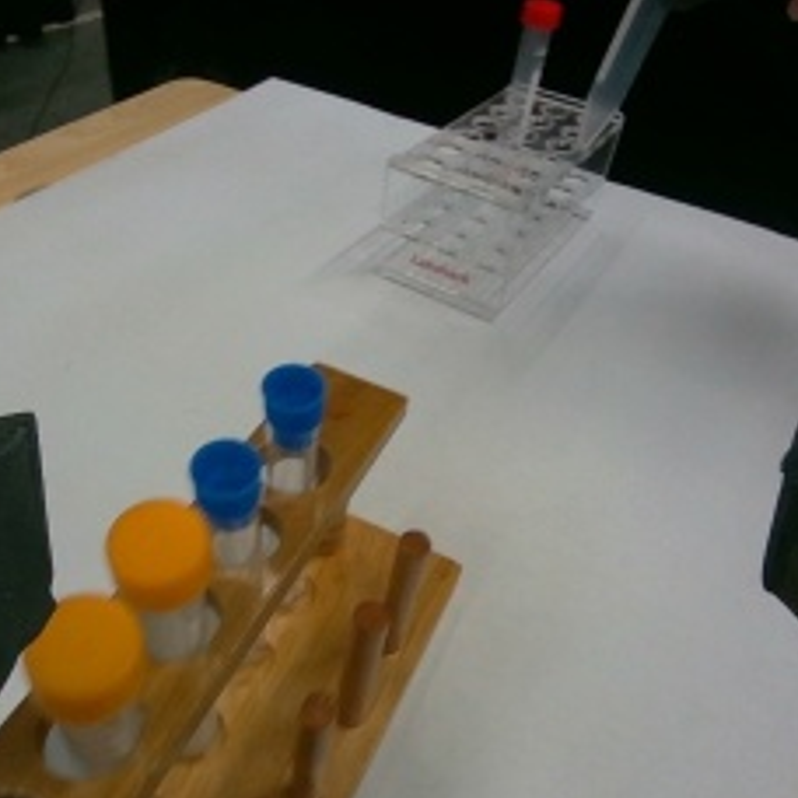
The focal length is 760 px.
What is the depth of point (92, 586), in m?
0.286
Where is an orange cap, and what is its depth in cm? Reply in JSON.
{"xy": [85, 663], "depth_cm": 13.1}
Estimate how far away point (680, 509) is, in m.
0.335
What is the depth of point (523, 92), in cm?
47.9
